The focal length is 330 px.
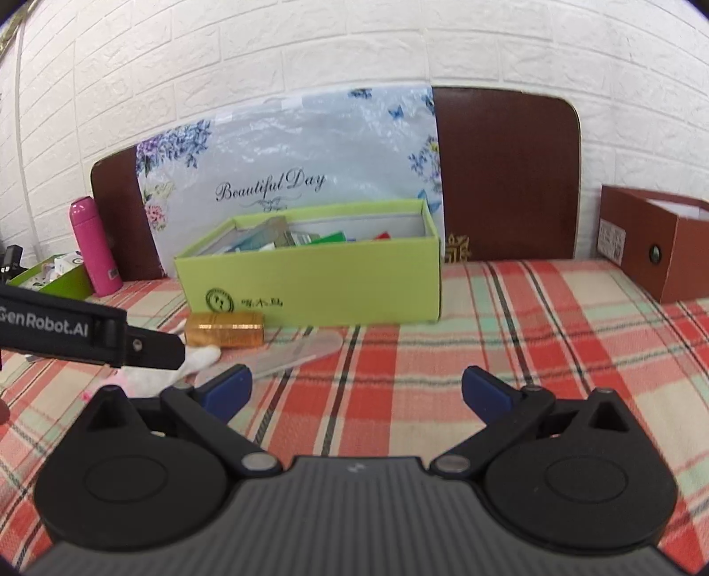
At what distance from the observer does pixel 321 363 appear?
0.937ft

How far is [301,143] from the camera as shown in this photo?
0.410 metres

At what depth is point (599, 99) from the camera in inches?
12.97

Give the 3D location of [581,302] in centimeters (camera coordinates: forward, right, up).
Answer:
(30.6, 25.2, -1.7)

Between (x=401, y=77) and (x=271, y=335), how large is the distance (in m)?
0.366

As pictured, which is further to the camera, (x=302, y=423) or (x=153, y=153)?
(x=153, y=153)

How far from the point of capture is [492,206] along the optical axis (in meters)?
0.412

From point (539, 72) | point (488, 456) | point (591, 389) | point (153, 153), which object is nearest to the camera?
point (488, 456)

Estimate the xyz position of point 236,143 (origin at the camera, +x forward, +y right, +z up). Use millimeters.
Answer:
(419, -170, 207)

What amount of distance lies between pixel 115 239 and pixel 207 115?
1.041 feet

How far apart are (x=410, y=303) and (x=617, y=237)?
33.1 centimetres

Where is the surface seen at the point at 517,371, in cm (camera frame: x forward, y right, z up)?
(24.5, 13.5, -7.0)

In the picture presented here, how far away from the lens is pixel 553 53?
0.316 metres

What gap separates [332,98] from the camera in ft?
1.249

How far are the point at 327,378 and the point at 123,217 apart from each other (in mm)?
519

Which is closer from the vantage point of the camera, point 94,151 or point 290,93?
point 290,93

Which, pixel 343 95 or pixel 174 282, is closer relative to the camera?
pixel 343 95

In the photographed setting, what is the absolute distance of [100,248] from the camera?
48.3cm

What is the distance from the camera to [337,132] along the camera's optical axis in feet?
1.308

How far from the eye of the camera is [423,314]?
317mm

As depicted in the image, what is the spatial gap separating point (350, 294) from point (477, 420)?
0.536 ft

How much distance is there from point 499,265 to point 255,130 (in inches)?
15.06

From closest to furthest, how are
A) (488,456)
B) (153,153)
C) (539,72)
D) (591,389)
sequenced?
(488,456), (591,389), (539,72), (153,153)
